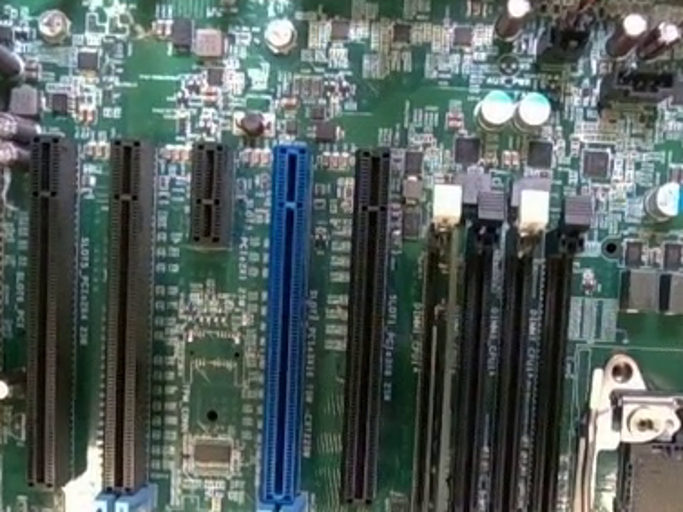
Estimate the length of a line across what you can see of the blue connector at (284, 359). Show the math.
Real span ≈ 9.1 cm
Edge pixels: (279, 509), (293, 144)
Apparent span = √((293 - 279)² + (509 - 144)²) = 365 px
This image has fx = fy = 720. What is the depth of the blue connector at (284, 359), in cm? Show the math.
Distance from the camera = focal length × real span / apparent span = 720 × 9.1 / 365 = 18.0 cm
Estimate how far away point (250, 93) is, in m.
0.18
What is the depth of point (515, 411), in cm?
18.4
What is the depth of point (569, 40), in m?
0.17
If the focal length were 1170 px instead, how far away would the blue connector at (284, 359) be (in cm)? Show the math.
Distance from the camera = focal length × real span / apparent span = 1170 × 9.1 / 365 = 29.2 cm
